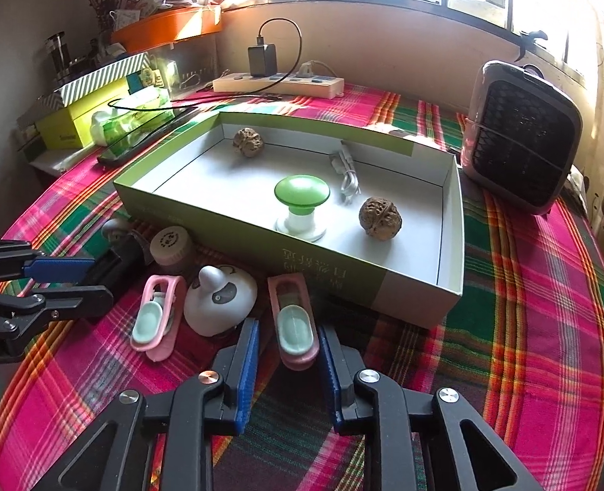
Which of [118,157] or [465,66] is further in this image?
[465,66]

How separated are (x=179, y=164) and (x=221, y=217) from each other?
138 mm

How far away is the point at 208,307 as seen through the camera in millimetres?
118

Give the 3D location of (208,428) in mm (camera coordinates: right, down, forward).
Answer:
(-26, 52, 59)

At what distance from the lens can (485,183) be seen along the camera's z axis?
0.212 m

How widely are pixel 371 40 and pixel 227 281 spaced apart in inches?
21.85

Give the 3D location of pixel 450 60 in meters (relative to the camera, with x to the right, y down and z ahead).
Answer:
(0.295, -0.362, 0.364)

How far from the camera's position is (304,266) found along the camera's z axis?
0.436 feet

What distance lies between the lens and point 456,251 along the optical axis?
129 mm

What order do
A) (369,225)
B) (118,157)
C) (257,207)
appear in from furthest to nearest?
(118,157)
(257,207)
(369,225)

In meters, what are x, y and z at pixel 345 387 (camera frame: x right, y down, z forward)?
(0.014, 0.042, 0.071)

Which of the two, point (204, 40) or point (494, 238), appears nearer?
point (494, 238)

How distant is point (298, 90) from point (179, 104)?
0.223m

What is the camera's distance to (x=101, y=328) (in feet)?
0.408

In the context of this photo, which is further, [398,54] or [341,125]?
[398,54]

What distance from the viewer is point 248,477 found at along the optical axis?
80 millimetres

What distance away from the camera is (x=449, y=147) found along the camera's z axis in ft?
0.942

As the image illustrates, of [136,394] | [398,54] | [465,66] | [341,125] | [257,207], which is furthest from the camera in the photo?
[398,54]

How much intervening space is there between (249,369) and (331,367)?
28 millimetres

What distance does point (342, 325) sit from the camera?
0.132m

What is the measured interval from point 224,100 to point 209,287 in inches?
16.13

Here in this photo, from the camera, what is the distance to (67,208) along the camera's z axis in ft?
0.706

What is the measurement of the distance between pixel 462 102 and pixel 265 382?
577 millimetres
